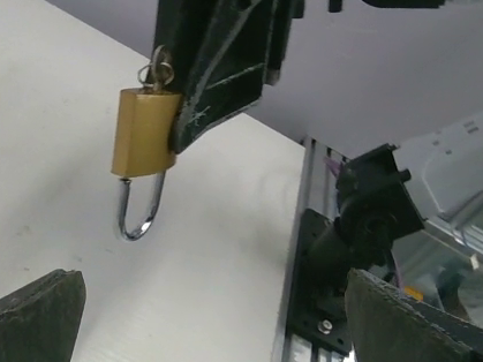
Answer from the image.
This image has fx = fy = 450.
Question: How far is the padlock at pixel (148,111) from the end of the gripper fingers, in mm? No need to be exact.
Answer: 95 millimetres, roughly.

